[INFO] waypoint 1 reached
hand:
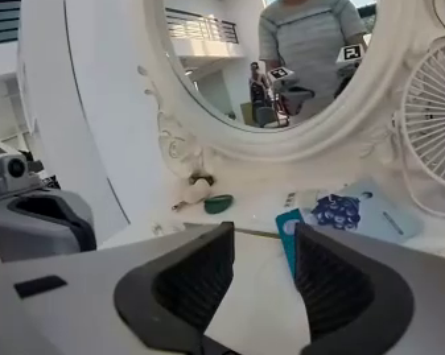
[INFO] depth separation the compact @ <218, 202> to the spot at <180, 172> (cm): 15.8
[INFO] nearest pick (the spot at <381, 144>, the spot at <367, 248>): spot at <367, 248>
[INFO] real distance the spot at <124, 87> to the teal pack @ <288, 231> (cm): 64.5
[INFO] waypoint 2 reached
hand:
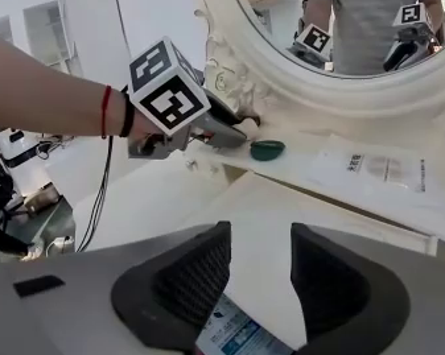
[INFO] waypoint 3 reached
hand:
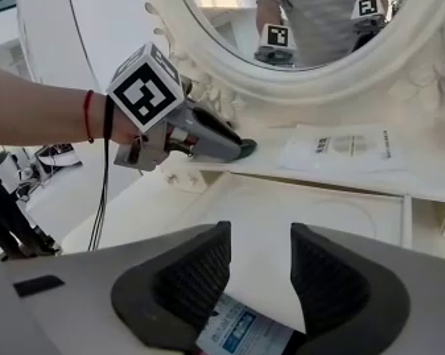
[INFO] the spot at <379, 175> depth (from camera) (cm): 17.2
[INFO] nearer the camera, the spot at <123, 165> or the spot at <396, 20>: spot at <396, 20>
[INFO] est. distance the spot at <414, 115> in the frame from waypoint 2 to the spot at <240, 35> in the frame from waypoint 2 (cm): 30.9
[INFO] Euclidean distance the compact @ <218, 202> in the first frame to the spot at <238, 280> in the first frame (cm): 15.3
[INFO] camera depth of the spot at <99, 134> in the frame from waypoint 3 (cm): 23.5
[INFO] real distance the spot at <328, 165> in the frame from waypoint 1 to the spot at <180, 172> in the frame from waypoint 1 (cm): 36.2
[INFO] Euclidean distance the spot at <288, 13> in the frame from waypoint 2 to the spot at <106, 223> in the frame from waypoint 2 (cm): 535.7
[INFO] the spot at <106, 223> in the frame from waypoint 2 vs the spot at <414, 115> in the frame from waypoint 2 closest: spot at <414, 115> in the frame from waypoint 2
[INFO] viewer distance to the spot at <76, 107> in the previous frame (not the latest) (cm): 18.5
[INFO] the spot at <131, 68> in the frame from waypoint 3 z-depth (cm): 18.2
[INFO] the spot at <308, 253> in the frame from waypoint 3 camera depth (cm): 9.0
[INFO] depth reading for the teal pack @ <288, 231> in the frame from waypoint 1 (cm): 25.2
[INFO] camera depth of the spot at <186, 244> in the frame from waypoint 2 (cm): 9.1
